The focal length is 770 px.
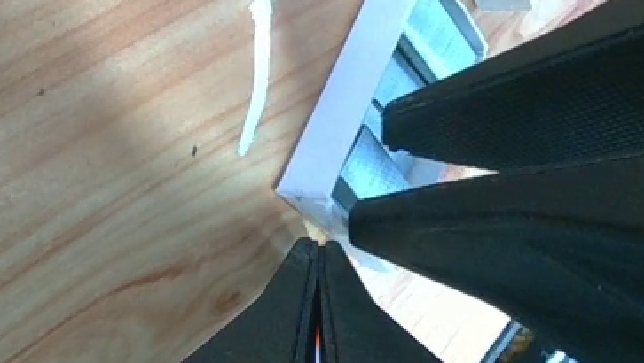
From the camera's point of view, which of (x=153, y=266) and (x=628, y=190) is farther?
(x=153, y=266)

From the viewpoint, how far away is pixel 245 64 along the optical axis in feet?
0.458

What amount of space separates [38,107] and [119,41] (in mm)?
17

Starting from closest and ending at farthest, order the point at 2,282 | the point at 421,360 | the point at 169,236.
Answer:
1. the point at 421,360
2. the point at 2,282
3. the point at 169,236

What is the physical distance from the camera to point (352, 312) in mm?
105

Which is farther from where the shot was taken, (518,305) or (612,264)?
(518,305)

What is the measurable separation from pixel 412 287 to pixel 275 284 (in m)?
0.075

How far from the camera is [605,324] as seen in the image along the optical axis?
0.415 ft

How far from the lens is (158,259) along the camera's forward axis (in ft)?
0.426

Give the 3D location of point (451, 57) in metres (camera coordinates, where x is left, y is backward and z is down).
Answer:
(-0.028, -0.167, -0.027)

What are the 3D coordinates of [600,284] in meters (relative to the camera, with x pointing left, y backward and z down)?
(-0.041, -0.112, 0.015)

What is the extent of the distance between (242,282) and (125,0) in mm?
56

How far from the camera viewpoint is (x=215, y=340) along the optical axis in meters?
0.095

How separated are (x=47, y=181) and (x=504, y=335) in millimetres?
151

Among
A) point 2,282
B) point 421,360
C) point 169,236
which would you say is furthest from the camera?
point 169,236

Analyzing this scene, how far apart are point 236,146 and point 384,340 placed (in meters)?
0.057

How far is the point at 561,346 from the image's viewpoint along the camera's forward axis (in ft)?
0.430

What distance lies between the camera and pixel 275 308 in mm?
106

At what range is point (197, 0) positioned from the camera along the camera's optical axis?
5.12 inches

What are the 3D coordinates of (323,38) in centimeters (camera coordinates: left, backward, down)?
(0.0, -15.4, -2.9)

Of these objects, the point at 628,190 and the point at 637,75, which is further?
the point at 637,75

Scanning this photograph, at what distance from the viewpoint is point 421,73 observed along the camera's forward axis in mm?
164

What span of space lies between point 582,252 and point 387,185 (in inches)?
2.09
